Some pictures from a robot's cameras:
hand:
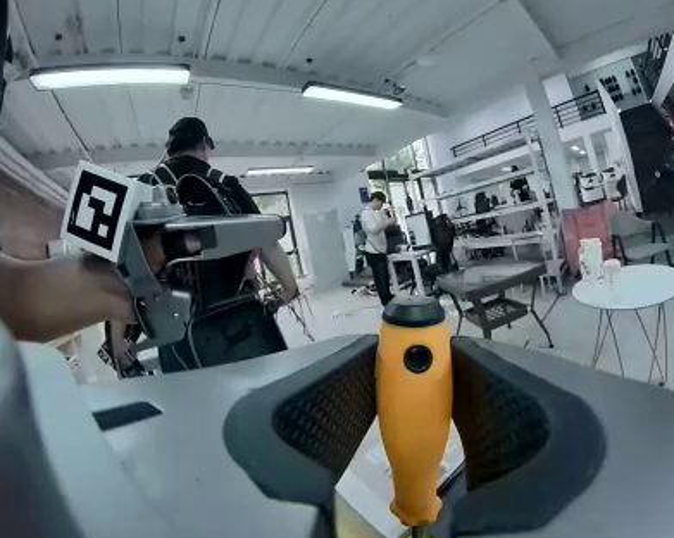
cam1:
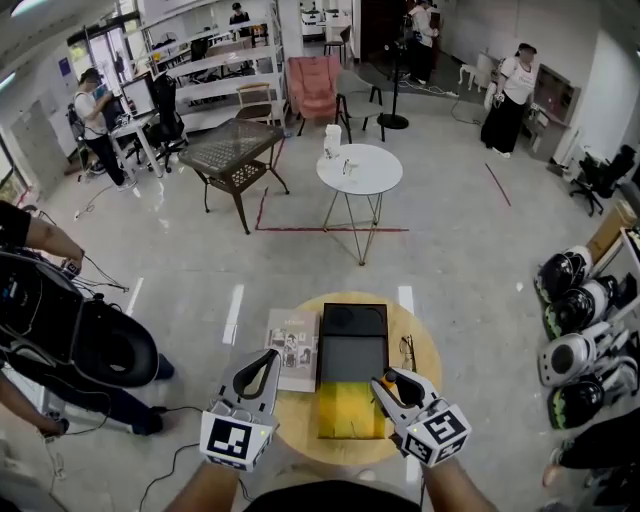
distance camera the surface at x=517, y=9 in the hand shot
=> Approx. 1.11 m.
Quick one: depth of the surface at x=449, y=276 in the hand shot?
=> Approx. 2.01 m.
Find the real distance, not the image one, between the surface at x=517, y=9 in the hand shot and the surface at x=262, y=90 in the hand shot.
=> Approx. 2.80 m.
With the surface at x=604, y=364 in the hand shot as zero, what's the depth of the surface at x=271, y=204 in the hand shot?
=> Approx. 5.14 m.
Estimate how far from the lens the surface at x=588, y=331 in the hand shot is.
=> Approx. 1.47 m.
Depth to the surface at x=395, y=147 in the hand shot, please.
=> Approx. 4.75 m.
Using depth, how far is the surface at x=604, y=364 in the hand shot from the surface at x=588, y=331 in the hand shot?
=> Approx. 0.43 m.
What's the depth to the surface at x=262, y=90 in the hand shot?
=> Approx. 2.68 m.
